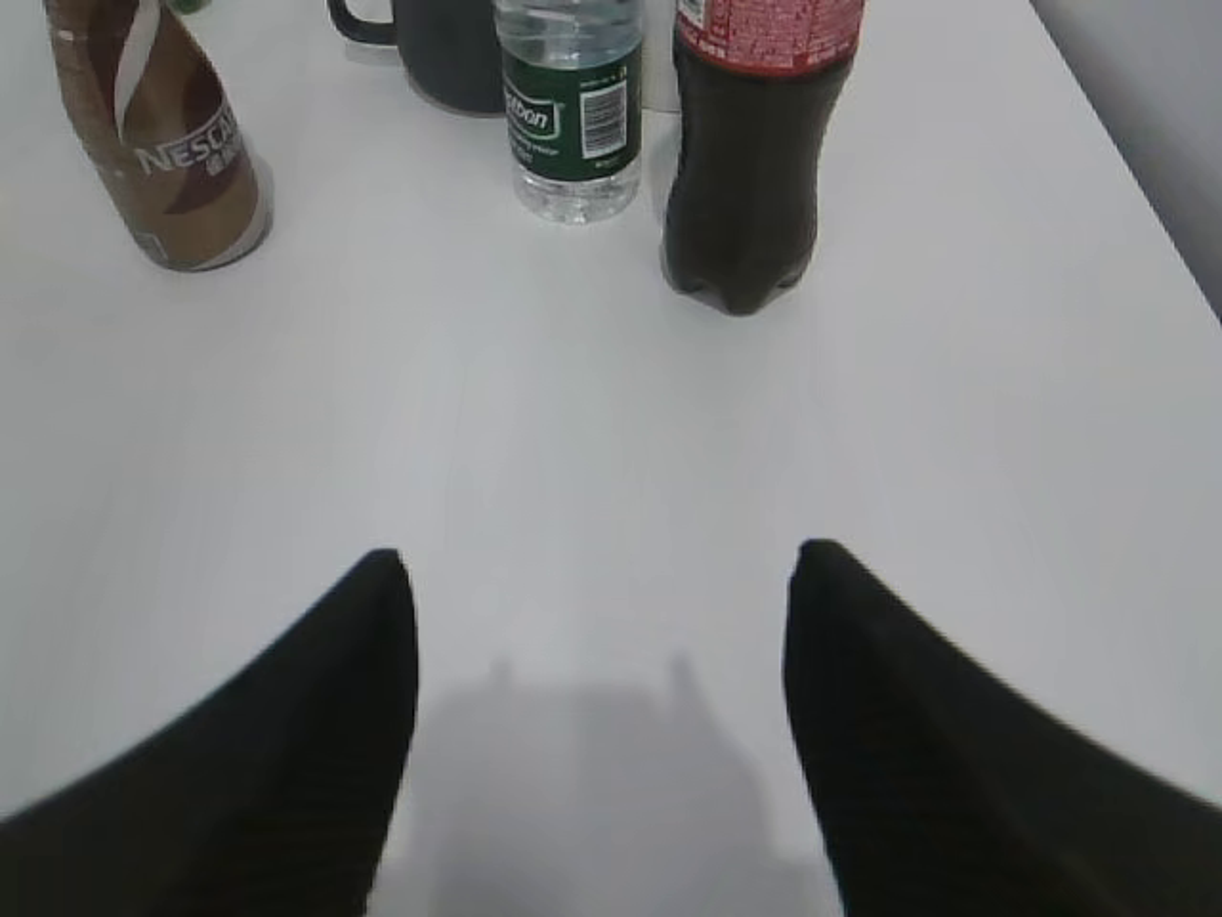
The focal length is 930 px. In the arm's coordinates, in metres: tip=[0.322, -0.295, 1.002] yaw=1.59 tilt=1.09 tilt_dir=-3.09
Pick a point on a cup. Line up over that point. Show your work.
Cup: at (443, 37)
Spot straight below the gripper: (643, 900)
Gap right in the image ≈ -0.073 m
Gap up in the image ≈ 0.343 m
Image right, in the arm's axes = (cos(yaw), sin(yaw)) = (cos(1.59), sin(1.59)) = (-0.019, 1.000)
Image up, in the arm's axes = (-sin(yaw), cos(yaw)) = (-1.000, -0.019)
Move = gap right × image right + gap up × image up = -0.073 × (-0.019, 1.000) + 0.343 × (-1.000, -0.019) = (-0.342, -0.080) m
New position = tip + move = (0.322, -0.295) + (-0.342, -0.080) = (-0.020, -0.375) m
Distance to move = √((-0.342)² + (-0.080)²) = 0.351 m
Lined up already (within 0.02 m)? 0.351 ≥ 0.02, so no
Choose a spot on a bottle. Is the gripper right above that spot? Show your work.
Bottle: at (149, 115)
Spot straight below the gripper: (643, 900)
Gap right in the image ≈ -0.160 m
Gap up in the image ≈ 0.237 m
Image right, in the arm's axes = (cos(yaw), sin(yaw)) = (cos(1.59), sin(1.59)) = (-0.019, 1.000)
Image up, in the arm's axes = (-sin(yaw), cos(yaw)) = (-1.000, -0.019)
Move = gap right × image right + gap up × image up = -0.160 × (-0.019, 1.000) + 0.237 × (-1.000, -0.019) = (-0.234, -0.165) m
New position = tip + move = (0.322, -0.295) + (-0.234, -0.165) = (0.088, -0.460) m
Distance to move = √((-0.234)² + (-0.165)²) = 0.286 m
Lined up (within 0.02 m)? 0.286 ≥ 0.02, so no
